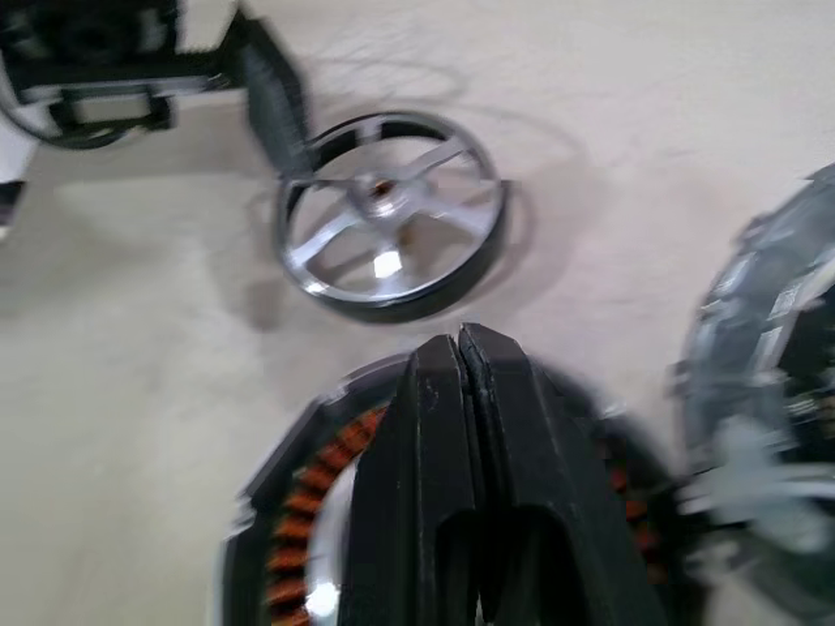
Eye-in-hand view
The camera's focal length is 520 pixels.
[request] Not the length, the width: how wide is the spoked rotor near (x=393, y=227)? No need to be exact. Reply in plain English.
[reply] roughly 8 cm
